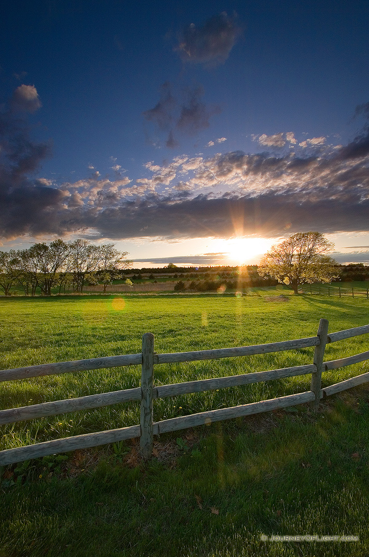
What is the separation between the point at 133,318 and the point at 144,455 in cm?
1672

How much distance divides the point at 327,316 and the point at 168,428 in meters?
20.5

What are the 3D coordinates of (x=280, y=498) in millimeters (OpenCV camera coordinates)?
(1349, 3092, 3691)

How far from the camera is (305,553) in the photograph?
2.94 m

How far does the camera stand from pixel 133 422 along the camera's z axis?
507 cm

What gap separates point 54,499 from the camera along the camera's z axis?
3.62 meters

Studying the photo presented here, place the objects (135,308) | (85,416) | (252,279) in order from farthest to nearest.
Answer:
(252,279) → (135,308) → (85,416)

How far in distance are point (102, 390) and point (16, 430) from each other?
1823mm

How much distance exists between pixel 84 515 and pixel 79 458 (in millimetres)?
995

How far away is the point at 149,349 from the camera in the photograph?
4336 mm

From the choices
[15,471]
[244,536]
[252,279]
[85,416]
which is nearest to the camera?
[244,536]

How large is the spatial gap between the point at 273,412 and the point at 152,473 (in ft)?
9.48

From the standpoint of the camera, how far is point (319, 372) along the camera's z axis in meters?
5.86

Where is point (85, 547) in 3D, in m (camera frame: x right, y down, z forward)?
(-1.16, 3.13, 3.05)

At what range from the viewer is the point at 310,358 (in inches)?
332

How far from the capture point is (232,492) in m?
3.81

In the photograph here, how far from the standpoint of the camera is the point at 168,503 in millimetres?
3633

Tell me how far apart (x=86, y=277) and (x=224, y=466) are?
2808 inches

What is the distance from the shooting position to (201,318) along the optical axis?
67.3ft

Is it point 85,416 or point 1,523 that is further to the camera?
point 85,416

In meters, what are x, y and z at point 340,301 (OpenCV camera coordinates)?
(20.01, 3.00, 33.59)

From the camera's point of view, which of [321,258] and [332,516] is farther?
[321,258]

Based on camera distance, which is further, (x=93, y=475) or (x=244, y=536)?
(x=93, y=475)
